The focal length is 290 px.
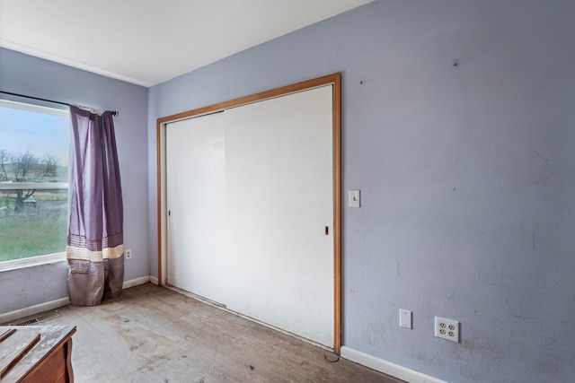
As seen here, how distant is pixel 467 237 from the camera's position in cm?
160

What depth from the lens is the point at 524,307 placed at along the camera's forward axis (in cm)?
146

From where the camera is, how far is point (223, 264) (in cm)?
289

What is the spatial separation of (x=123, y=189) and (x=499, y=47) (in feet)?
11.8

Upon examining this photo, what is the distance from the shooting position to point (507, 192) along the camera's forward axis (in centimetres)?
149

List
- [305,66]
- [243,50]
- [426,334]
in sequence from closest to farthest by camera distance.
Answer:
1. [426,334]
2. [305,66]
3. [243,50]

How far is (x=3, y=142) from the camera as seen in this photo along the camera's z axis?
2.55 metres

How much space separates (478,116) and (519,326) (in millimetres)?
1121

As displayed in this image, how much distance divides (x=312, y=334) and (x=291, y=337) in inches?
7.4

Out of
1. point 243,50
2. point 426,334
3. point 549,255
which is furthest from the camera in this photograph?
point 243,50

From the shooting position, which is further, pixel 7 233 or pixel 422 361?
pixel 7 233

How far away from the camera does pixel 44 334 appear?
114cm

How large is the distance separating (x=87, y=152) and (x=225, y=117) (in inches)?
58.4

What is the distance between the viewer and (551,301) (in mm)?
1398

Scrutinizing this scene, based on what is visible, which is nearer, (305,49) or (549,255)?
(549,255)

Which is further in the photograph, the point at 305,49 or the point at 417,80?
the point at 305,49

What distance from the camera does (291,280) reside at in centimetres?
233

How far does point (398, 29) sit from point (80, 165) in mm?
3088

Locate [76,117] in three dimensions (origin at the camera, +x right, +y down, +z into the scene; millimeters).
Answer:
(-2110, -747, 2859)

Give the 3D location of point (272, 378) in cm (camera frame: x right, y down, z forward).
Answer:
(-9, 119, 182)

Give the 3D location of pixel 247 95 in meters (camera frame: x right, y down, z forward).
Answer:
(-0.36, -0.86, 2.56)

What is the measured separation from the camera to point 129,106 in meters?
3.37

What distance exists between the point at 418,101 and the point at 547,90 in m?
0.59
